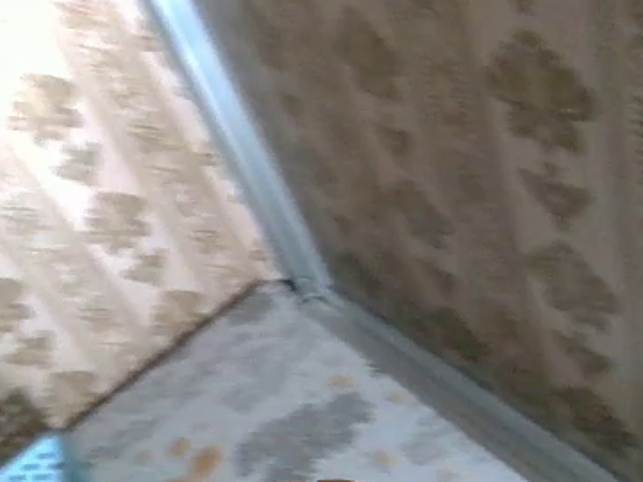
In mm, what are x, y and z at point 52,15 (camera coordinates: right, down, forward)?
(-232, -195, 595)

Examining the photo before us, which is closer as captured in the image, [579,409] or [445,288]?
[579,409]

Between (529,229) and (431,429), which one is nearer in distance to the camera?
(529,229)

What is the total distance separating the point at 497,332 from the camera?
0.548 metres

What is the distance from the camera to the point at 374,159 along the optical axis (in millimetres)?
539

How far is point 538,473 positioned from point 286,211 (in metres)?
0.377

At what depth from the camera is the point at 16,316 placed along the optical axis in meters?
0.664

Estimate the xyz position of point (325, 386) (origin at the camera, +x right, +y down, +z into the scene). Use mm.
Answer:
(4, 135, 647)

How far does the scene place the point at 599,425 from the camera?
50.7cm

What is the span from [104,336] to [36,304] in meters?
0.083

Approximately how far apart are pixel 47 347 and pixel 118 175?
0.188 meters

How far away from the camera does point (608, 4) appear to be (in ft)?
0.936

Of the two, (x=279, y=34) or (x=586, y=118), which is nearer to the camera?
(x=586, y=118)

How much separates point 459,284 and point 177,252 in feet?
1.065

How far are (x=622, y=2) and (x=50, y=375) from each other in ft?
2.056

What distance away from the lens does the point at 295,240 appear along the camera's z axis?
0.780 metres

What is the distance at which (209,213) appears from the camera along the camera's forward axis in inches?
29.50

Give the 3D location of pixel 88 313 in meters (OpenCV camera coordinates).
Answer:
(-0.239, 0.074, 0.706)

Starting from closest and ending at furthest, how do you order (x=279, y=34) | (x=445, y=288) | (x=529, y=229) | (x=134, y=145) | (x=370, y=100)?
(x=529, y=229), (x=370, y=100), (x=279, y=34), (x=445, y=288), (x=134, y=145)

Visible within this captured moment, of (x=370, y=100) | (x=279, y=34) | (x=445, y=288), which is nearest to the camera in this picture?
(x=370, y=100)

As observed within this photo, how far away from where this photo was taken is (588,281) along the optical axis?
41.0 cm

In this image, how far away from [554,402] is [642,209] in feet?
0.813

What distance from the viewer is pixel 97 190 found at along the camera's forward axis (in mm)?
669
